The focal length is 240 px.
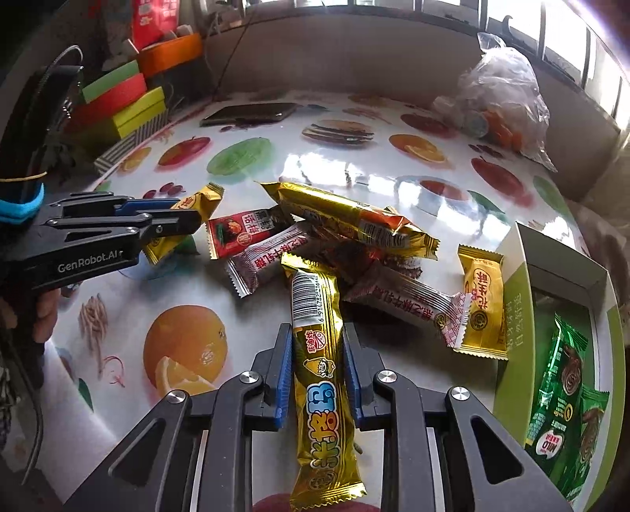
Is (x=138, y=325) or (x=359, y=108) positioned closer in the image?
(x=138, y=325)

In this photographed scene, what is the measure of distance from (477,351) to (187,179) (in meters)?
0.309

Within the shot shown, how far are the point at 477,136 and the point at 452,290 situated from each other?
1.088ft

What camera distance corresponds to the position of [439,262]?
0.515 feet

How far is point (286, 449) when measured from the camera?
0.097 m

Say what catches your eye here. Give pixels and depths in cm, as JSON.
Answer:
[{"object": "long gold corn bar", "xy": [319, 378], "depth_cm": 9.5}]

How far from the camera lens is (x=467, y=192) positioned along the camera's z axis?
0.204 metres

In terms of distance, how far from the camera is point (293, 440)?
0.100m

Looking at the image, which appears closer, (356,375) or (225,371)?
(356,375)

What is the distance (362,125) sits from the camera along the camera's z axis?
11.64 inches

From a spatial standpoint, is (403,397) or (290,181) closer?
(403,397)

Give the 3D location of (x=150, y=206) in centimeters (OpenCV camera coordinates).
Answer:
(-12.4, -4.6, 14.9)

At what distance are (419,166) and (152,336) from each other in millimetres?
291

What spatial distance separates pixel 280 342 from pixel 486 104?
0.440m

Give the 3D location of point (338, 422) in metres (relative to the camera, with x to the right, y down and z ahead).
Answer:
(0.010, 0.065, 0.086)

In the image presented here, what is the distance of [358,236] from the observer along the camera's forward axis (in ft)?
0.449

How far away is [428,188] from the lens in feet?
0.677

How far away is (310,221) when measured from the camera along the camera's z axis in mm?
156
